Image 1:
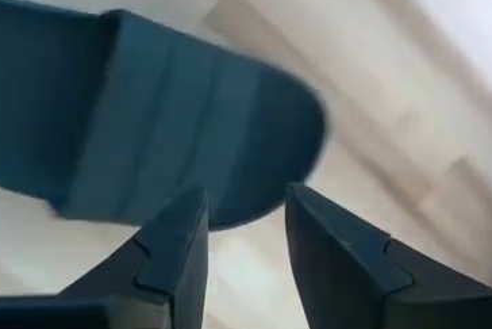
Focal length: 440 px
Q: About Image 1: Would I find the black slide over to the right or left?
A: Left
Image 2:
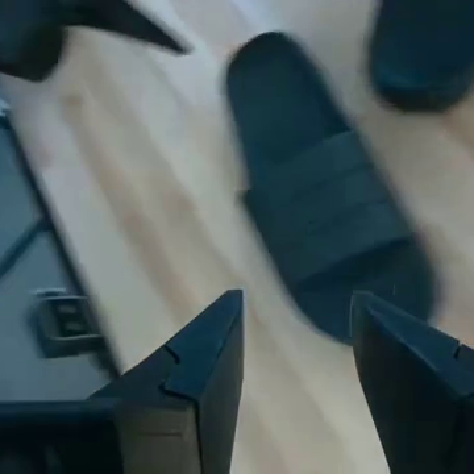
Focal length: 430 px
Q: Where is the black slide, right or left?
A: Right
